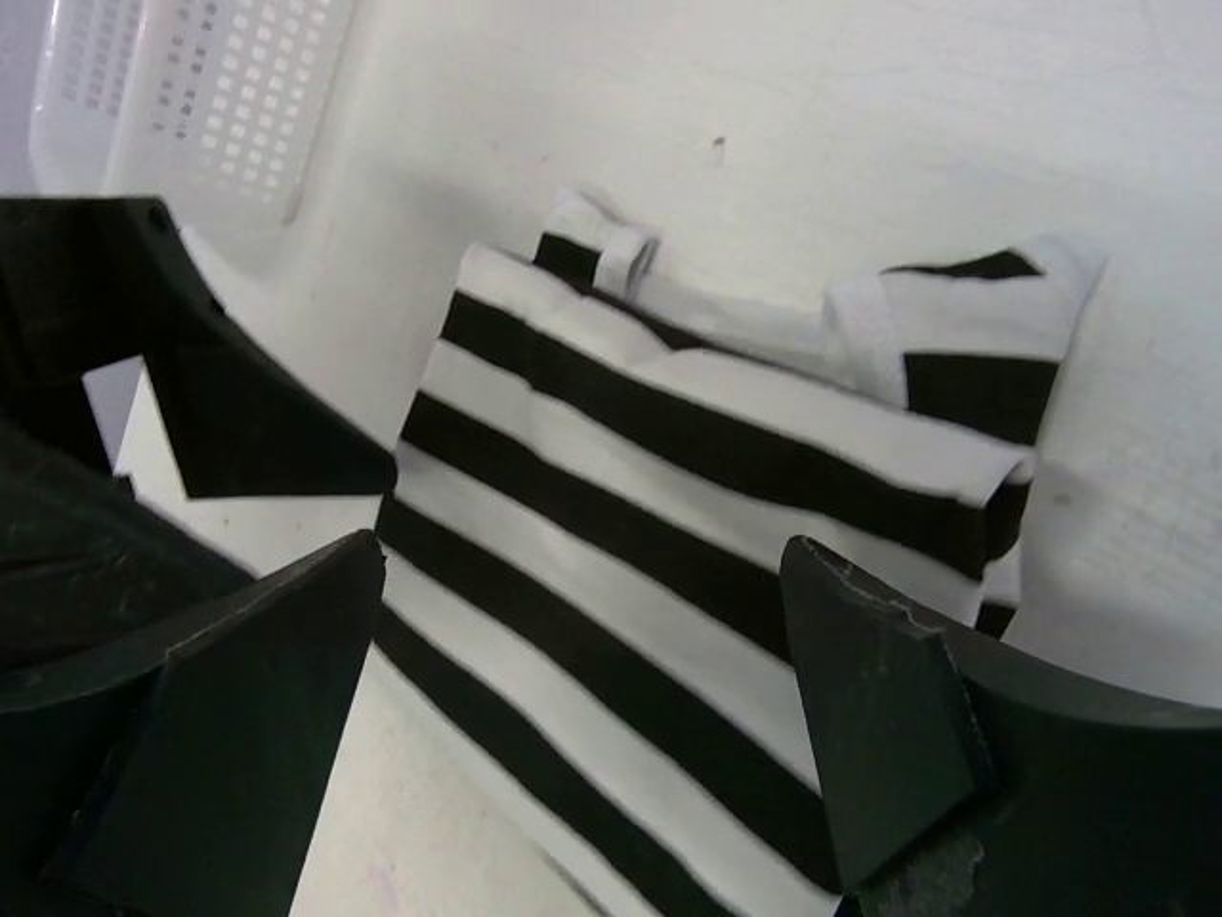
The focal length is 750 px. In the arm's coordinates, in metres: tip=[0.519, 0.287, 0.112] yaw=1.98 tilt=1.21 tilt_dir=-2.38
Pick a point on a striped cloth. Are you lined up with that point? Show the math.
Striped cloth: pixel (621, 444)
Where the gripper would land if lowered straight down: (741, 566)
Gap right in the picture ≈ -0.036 m
Gap up in the picture ≈ 0.037 m
Picture right, in the arm's axes = (cos(yaw), sin(yaw)) = (cos(1.98), sin(1.98)) = (-0.398, 0.917)
Picture up, in the arm's axes = (-sin(yaw), cos(yaw)) = (-0.917, -0.398)
Move = gap right × picture right + gap up × picture up = -0.036 × (-0.398, 0.917) + 0.037 × (-0.917, -0.398) = (-0.020, -0.048) m
Goal = tip + move = (0.519, 0.287) + (-0.020, -0.048) = (0.499, 0.239) m
Length of the move = √((-0.020)² + (-0.048)²) = 0.052 m
Lined up (within 0.02 m)? 0.052 ≥ 0.02, so no
